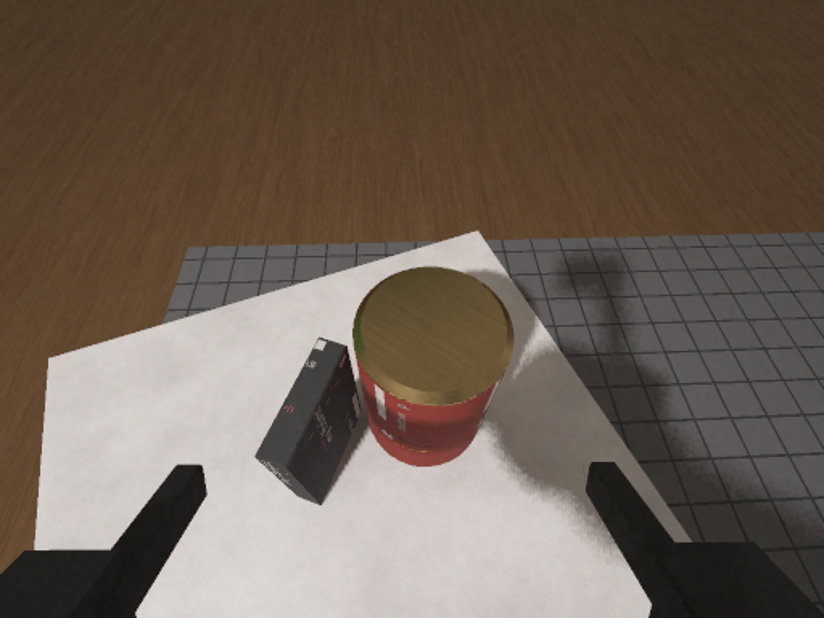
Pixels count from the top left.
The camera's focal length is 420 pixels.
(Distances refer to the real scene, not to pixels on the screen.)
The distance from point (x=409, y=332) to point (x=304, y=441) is 3 inches.
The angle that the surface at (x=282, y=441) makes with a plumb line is 90 degrees.
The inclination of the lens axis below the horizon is 56 degrees.
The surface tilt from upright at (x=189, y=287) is 90 degrees.
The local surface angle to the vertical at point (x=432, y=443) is 0 degrees.
